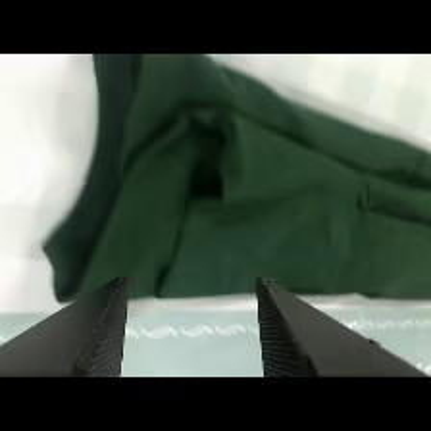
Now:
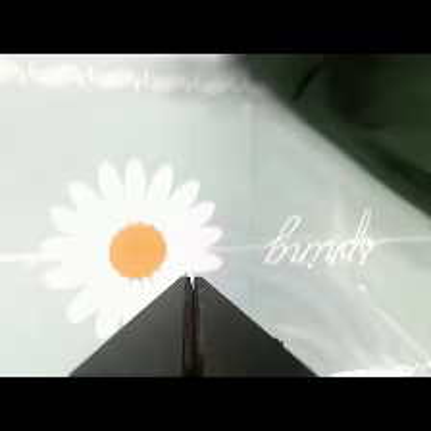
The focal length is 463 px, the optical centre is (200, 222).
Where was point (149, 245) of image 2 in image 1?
out of view
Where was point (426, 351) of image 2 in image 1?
out of view
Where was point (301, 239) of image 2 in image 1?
out of view
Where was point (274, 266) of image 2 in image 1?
out of view
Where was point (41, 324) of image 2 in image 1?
out of view
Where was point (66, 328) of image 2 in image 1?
out of view
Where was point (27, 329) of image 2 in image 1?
out of view
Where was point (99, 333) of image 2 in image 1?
out of view
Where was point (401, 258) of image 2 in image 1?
out of view
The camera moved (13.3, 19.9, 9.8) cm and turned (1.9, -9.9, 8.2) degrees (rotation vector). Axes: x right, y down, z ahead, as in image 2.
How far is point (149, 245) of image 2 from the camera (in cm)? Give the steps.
In image 1: out of view, so can't triangulate
Depth by eye ~ 30.3 cm
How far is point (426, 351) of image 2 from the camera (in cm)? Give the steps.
In image 1: out of view, so can't triangulate
Depth by eye ~ 39.5 cm
